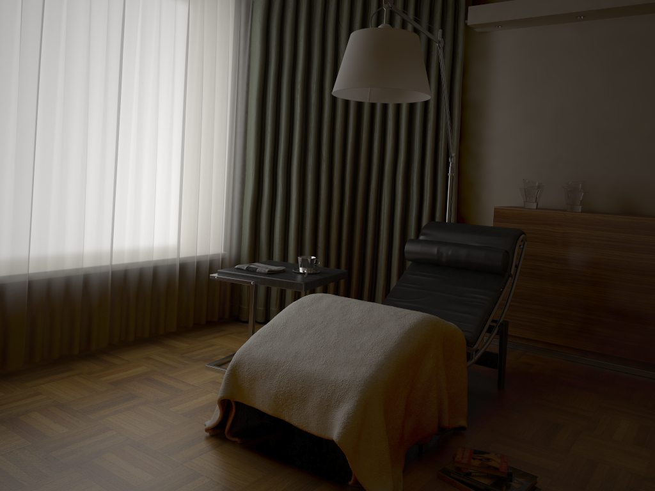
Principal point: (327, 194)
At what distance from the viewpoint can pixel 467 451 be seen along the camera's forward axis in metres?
2.02

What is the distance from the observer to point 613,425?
2496 mm

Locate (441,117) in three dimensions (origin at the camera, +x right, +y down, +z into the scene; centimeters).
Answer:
(82, -55, 406)

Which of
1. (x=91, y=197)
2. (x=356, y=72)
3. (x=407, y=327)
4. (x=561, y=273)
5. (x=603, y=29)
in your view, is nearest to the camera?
(x=407, y=327)

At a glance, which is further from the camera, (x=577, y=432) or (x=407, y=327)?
(x=577, y=432)

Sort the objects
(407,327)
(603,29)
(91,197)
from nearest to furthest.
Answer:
(407,327), (91,197), (603,29)

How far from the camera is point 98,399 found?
2478mm

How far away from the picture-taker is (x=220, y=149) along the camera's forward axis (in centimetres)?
372

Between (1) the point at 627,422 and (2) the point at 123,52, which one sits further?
(2) the point at 123,52

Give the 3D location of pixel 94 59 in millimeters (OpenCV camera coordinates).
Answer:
(-1224, -714, 2975)

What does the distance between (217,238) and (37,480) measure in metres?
2.02

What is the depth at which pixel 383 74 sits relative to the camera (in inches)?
92.8

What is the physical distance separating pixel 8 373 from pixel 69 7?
1.82m

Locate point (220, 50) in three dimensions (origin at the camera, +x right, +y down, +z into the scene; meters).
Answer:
(-0.70, -0.94, 3.69)

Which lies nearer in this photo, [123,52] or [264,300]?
[123,52]

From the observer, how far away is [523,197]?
12.1 ft

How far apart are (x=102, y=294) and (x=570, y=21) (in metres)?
3.41

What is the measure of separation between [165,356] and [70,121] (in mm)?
1347

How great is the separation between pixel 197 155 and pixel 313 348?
186cm

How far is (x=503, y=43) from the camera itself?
4098mm

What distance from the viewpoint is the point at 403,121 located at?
4013 millimetres

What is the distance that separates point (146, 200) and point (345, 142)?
4.70ft

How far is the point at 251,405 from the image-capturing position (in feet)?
6.71
